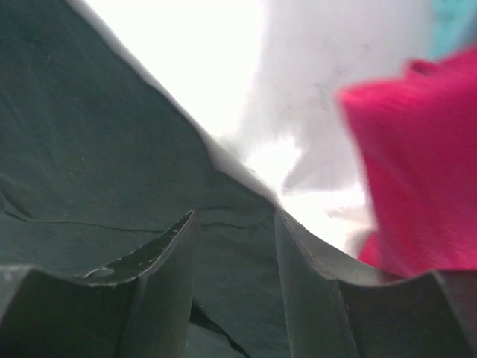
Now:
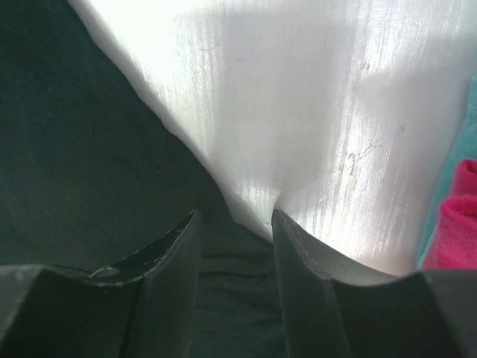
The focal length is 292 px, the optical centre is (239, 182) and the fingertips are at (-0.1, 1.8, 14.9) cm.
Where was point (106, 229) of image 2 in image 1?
[117, 186]
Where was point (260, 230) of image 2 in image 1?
[249, 180]
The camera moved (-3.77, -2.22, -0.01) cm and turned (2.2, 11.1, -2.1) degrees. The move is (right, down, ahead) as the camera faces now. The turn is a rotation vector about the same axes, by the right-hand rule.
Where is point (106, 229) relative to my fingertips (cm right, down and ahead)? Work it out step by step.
Same point in image 1: (117, 186)
Lens distortion: small
Without the rotation = (117, 186) rotated by (-2.2, -11.1, 2.1) degrees = (43, 192)
Parallax in x = 43 - 106 = -63 px
Pixels from centre = 43 - 239 = -196 px
Depth = (focal length * move right - pixels from centre * move ahead) / parallax = (292 * (-3.77) - (-196) * (-0.01)) / (-63) = (-1100.84 - 1.96) / (-63) = -1102.8 / (-63) = 17.5 cm
Right of the camera = (x - centre x) * depth / focal length = (106 - 239) * 17.5 / 292 = -8.0 cm
Down from the camera = (y - centre y) * depth / focal length = (229 - 182) * 17.5 / 292 = 2.8 cm
Offset = (right, down, depth) - fingertips = (-8.0, 2.8, 17.5) - (-0.1, 1.8, 14.9) = (-7.9, 1.0, 2.6) cm
Would the fingertips close on that exact spot? no
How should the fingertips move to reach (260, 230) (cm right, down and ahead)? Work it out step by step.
Same point in image 1: (249, 180)
Lens distortion: small
Without the rotation = (249, 180) rotated by (-2.2, -11.1, 2.1) degrees = (192, 191)
Parallax in x = 192 - 260 = -68 px
Pixels from centre = 192 - 239 = -47 px
Depth = (focal length * move right - pixels from centre * move ahead) / parallax = (292 * (-3.77) - (-47) * (-0.01)) / (-68) = (-1100.84 - 0.47) / (-68) = -1101.31 / (-68) = 16.2 cm
Right of the camera = (x - centre x) * depth / focal length = (260 - 239) * 16.2 / 292 = 1.2 cm
Down from the camera = (y - centre y) * depth / focal length = (230 - 182) * 16.2 / 292 = 2.7 cm
Offset = (right, down, depth) - fingertips = (1.2, 2.7, 16.2) - (-0.1, 1.8, 14.9) = (1.3, 0.9, 1.3) cm
Would the fingertips close on that exact spot? maybe
